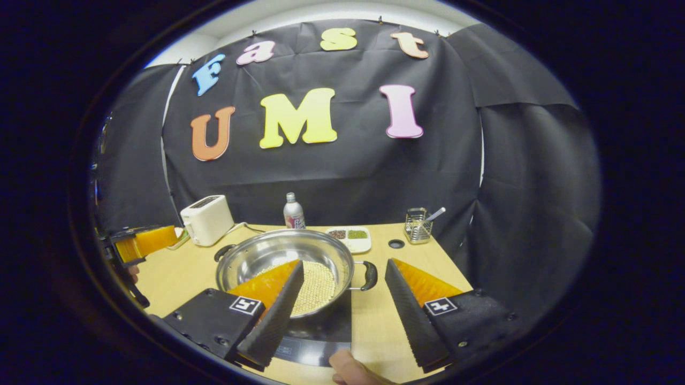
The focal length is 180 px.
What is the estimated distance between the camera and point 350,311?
0.262 meters

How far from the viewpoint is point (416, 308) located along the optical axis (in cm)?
6.8

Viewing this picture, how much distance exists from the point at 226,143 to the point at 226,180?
8.75 inches

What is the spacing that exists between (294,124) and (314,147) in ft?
0.524

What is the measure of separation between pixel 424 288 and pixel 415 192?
74.1 cm

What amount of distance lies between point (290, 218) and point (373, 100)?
64.7 cm

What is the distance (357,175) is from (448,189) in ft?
1.510

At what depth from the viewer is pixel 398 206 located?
0.795m

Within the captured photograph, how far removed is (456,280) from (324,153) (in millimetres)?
725

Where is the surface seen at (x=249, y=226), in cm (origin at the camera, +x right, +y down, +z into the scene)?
(-44.4, 16.6, 72.0)

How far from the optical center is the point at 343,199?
799 millimetres

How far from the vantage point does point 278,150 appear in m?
0.739

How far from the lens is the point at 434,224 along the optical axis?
811 millimetres

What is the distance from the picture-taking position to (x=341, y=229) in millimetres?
664

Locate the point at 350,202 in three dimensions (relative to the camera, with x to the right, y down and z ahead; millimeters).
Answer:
(30, 40, 802)

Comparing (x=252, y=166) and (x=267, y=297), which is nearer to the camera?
(x=267, y=297)

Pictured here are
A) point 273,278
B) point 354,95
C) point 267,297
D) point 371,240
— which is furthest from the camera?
point 354,95

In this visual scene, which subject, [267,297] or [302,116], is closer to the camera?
[267,297]

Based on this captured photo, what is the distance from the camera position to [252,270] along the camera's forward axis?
0.329 meters

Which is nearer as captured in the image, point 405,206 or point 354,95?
point 354,95

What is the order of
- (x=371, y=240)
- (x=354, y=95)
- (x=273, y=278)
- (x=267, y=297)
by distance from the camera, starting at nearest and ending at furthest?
(x=267, y=297) < (x=273, y=278) < (x=371, y=240) < (x=354, y=95)

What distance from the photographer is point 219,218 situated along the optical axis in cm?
59.0

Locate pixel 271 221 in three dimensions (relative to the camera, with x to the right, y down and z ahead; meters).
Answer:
(-0.384, 0.157, 0.849)
